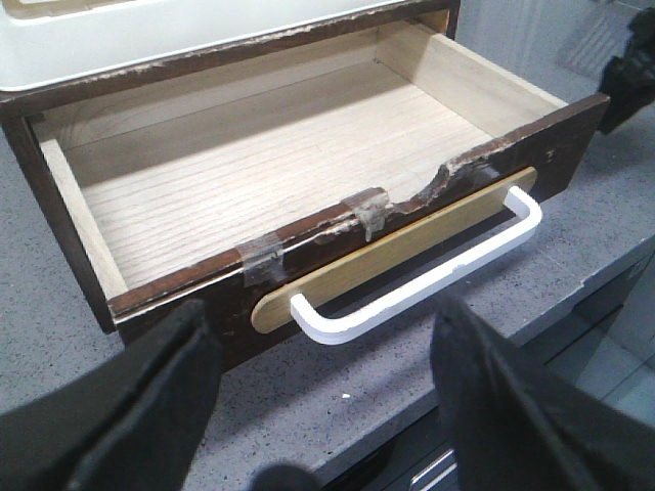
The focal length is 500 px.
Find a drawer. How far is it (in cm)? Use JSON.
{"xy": [215, 184], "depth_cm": 35.8}
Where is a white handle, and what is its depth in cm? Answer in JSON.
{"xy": [325, 331], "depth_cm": 23.6}
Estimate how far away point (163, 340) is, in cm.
9.0
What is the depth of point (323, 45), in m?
0.453
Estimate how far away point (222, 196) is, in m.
0.350
